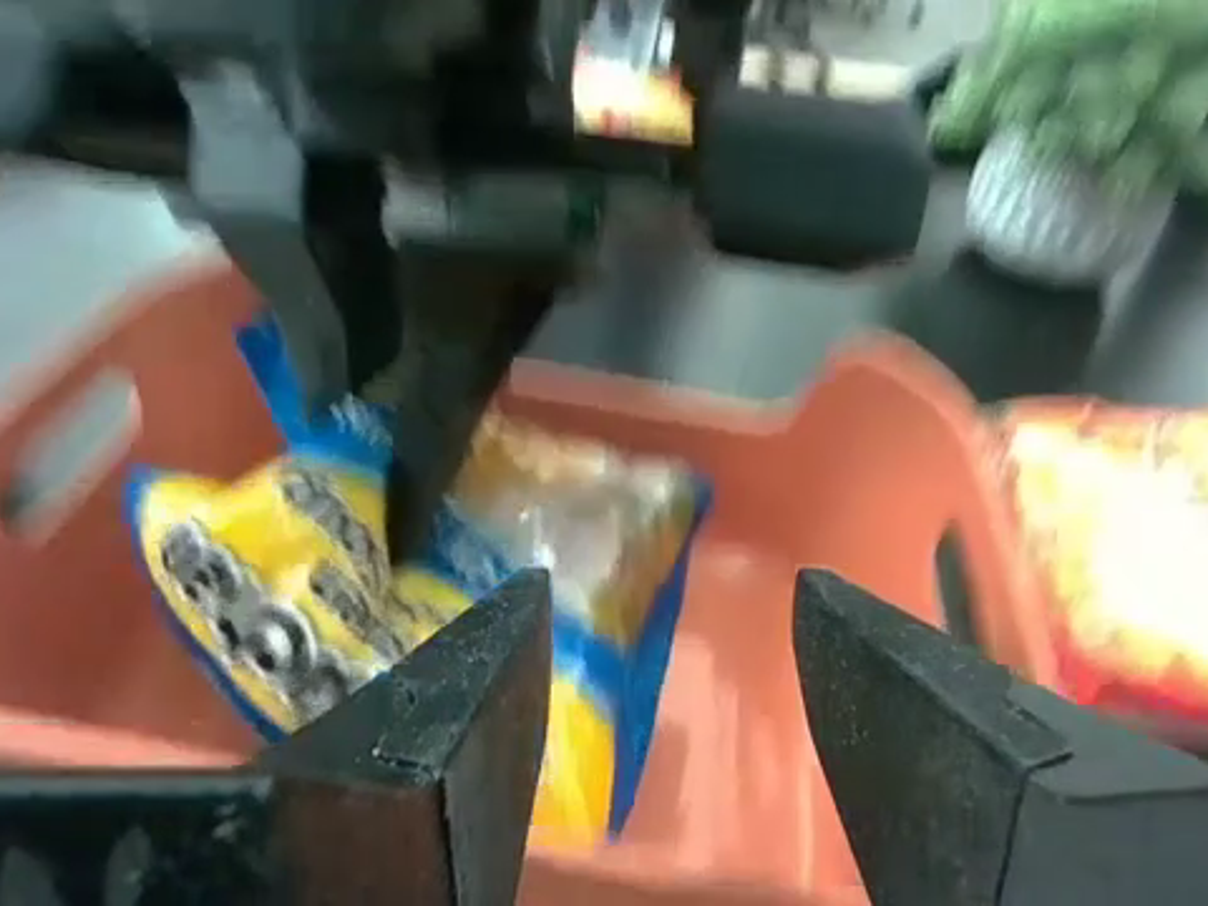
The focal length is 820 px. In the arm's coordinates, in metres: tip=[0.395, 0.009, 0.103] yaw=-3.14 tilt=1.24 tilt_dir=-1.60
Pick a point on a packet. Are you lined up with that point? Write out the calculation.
Packet: pixel (295, 612)
Where the gripper would land if lowered vertically: (616, 851)
Gap right in the image ~ -0.063 m
Gap up in the image ~ 0.026 m
Image right, in the arm's axes = (cos(yaw), sin(yaw)) = (cos(-3.14), sin(-3.14)) = (-1.000, -0.002)
Image up, in the arm's axes = (-sin(yaw), cos(yaw)) = (0.002, -1.000)
Move = gap right * image right + gap up * image up = -0.063 * (-1.000, -0.002) + 0.026 * (0.002, -1.000) = (0.063, -0.026) m
New position = tip + move = (0.395, 0.009) + (0.063, -0.026) = (0.458, -0.017) m
Distance to move = sqrt(0.063**2 + (-0.026)**2) = 0.068 m
Lined up (within 0.02 m)? 0.068 >= 0.02, so no
